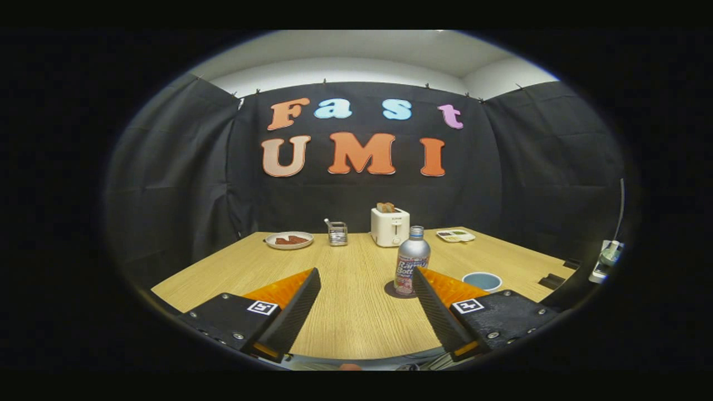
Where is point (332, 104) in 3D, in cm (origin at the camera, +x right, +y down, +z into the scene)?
(-13.9, -60.3, 77.9)

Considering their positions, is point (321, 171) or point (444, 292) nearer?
point (444, 292)

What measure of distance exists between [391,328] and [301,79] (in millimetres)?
1309

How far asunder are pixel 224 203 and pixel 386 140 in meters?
0.911

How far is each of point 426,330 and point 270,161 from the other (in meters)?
0.947

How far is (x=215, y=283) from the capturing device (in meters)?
0.320

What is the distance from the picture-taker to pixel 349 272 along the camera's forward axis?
45.3cm

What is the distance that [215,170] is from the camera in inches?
27.75

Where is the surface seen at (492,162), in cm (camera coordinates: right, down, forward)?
(80.1, -31.3, 85.8)

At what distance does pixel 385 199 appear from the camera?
0.852 m

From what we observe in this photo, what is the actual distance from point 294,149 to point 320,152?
0.134 metres

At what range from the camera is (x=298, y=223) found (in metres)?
0.852

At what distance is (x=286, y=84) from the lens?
2.571 ft

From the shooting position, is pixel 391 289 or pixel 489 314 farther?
pixel 391 289

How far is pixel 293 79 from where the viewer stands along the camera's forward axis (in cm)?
78.3

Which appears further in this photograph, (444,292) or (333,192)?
(333,192)

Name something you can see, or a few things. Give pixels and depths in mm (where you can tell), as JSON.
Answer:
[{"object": "wooden table", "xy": [356, 312], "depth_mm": 283}, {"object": "single dark round coaster", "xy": [392, 291], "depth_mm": 347}, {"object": "cable", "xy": [621, 200]}]

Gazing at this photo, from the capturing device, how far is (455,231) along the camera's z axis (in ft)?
2.476
